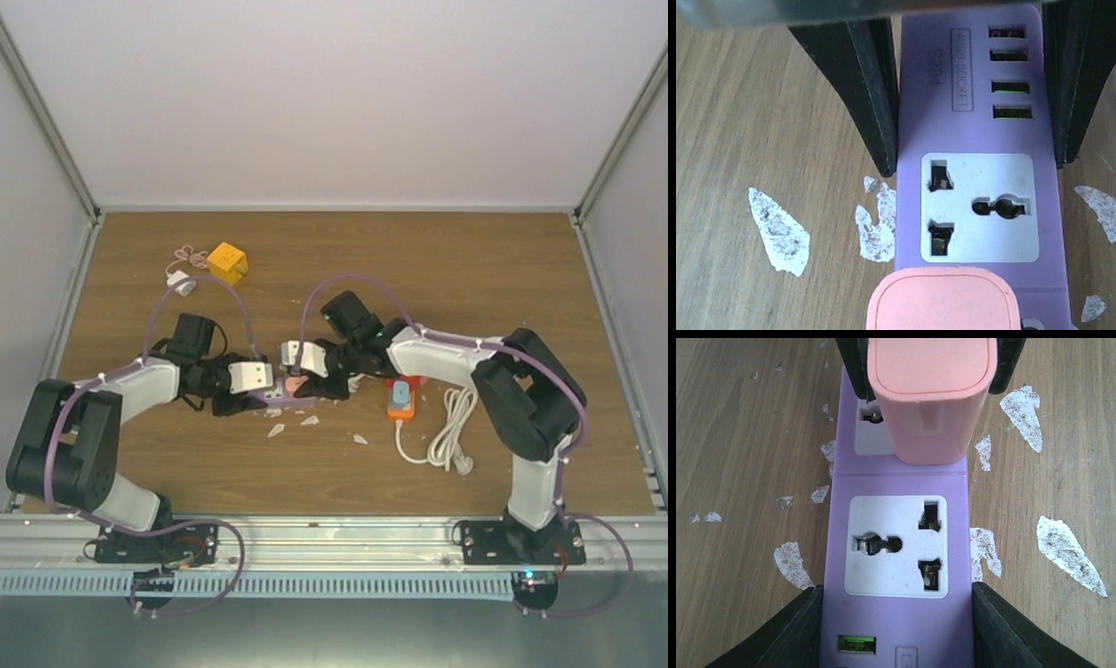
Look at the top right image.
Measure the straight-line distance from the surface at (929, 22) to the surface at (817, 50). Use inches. 2.3 in
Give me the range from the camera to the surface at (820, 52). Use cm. 10.7 cm
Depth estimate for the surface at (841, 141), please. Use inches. 6.8 in
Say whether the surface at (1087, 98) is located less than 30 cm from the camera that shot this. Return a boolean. true
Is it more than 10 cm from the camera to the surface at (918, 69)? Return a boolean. true
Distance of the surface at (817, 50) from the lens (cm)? 10.7 cm
